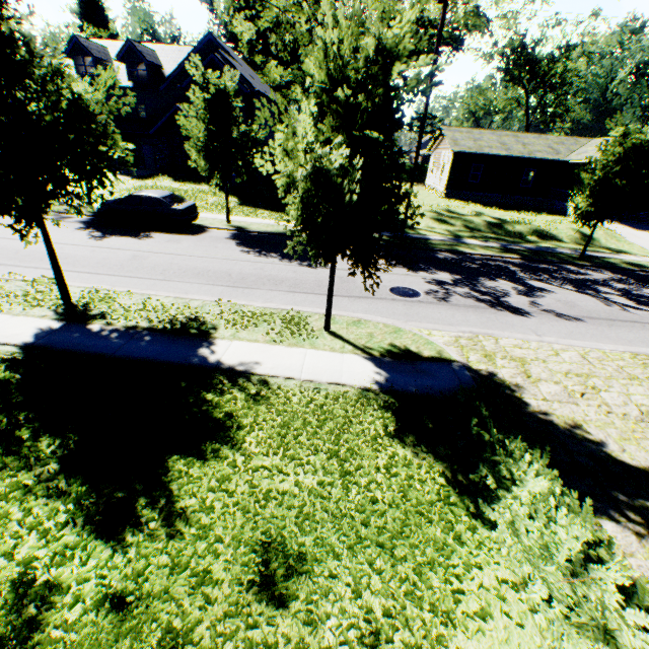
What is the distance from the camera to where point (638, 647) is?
268 cm

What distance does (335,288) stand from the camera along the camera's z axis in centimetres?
1130

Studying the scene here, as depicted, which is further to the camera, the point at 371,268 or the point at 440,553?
the point at 371,268

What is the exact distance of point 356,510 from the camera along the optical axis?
4.03 m

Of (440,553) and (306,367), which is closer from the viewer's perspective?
(440,553)

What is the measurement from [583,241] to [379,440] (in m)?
24.3

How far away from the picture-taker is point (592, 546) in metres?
3.43

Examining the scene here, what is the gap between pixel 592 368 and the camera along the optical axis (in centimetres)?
785

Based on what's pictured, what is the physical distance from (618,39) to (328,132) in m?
112

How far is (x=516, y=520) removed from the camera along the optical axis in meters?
3.86

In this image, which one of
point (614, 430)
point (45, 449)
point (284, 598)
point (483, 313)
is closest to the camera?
point (284, 598)

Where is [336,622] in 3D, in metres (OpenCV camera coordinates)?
(0.10, 2.67, 2.91)

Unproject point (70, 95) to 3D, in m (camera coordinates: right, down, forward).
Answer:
(-6.09, -5.48, 7.78)

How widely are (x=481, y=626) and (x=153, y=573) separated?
313 cm

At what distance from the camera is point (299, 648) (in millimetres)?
2684

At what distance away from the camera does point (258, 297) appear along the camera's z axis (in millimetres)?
10164

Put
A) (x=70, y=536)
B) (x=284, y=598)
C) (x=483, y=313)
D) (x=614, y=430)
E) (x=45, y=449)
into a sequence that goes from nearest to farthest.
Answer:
(x=284, y=598) < (x=70, y=536) < (x=45, y=449) < (x=614, y=430) < (x=483, y=313)

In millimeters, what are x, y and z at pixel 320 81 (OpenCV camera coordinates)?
(-60, -4128, 5516)

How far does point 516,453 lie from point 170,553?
4.43m

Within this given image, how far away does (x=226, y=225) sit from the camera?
58.9 feet

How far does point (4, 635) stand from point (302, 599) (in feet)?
7.88

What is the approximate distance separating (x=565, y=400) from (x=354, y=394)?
4.46m

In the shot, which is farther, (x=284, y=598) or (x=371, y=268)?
(x=371, y=268)
